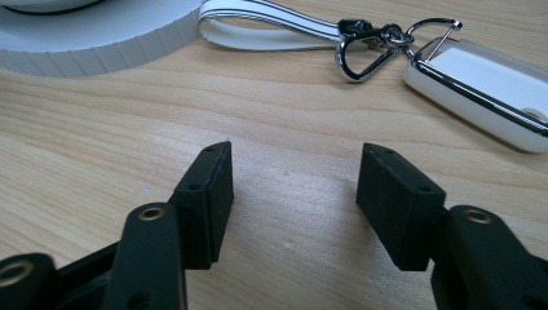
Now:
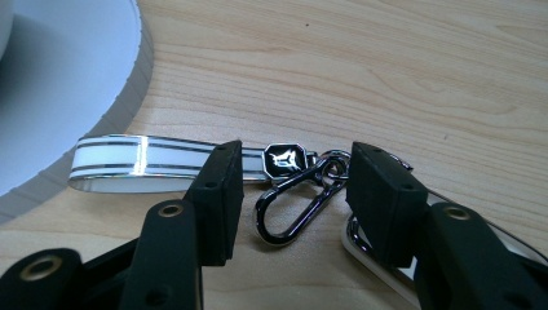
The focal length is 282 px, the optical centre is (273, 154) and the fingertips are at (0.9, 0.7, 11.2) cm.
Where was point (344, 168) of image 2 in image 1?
[402, 34]
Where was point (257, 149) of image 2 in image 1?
[333, 23]
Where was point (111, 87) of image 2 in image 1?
out of view
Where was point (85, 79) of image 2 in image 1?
out of view
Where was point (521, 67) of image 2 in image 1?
out of view
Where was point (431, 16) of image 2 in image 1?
out of view
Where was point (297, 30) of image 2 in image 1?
out of view
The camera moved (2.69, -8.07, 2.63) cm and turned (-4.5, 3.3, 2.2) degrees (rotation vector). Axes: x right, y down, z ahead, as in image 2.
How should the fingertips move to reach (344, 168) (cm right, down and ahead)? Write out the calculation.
Same point in image 1: (402, 34)
Lens distortion: small
Corrected for the turn = (402, 34) rotated by (4.5, -3.3, -2.2) degrees = (382, 6)
Shift in y = 6 - 168 = -162 px
Pixels from centre = 6 - 154 = -148 px
Depth = (focal length * move down - pixels from centre * move ahead) / shift = (282 * (-8.07) - (-148) * 2.63) / (-162) = (-2275.74 - (-389.24)) / (-162) = -1886.5 / (-162) = 11.6 cm
Right of the camera = (x - centre x) * depth / focal length = (344 - 273) * 11.6 / 282 = 2.9 cm
Down from the camera = (y - centre y) * depth / focal length = (168 - 154) * 11.6 / 282 = 0.6 cm
From the fingertips = (right, down, depth) - fingertips = (2.9, 0.6, 11.6) - (0.9, 0.7, 11.2) = (2.0, -0.1, 0.4) cm
Between the fingers? maybe
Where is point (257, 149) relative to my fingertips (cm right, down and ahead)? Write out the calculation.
Same point in image 1: (333, 23)
Lens distortion: small
Corrected for the turn = (333, 23) rotated by (4.5, -3.3, -2.2) degrees = (313, -5)
Shift in y = -5 - 149 = -154 px
Pixels from centre = -5 - 154 = -159 px
Depth = (focal length * move down - pixels from centre * move ahead) / shift = (282 * (-8.07) - (-159) * 2.63) / (-154) = (-2275.74 - (-418.17)) / (-154) = -1857.57 / (-154) = 12.1 cm
Right of the camera = (x - centre x) * depth / focal length = (257 - 273) * 12.1 / 282 = -0.7 cm
Down from the camera = (y - centre y) * depth / focal length = (149 - 154) * 12.1 / 282 = -0.2 cm
From the fingertips = (right, down, depth) - fingertips = (-0.7, -0.2, 12.1) - (0.9, 0.7, 11.2) = (-1.6, -0.9, 0.9) cm
Between the fingers? maybe
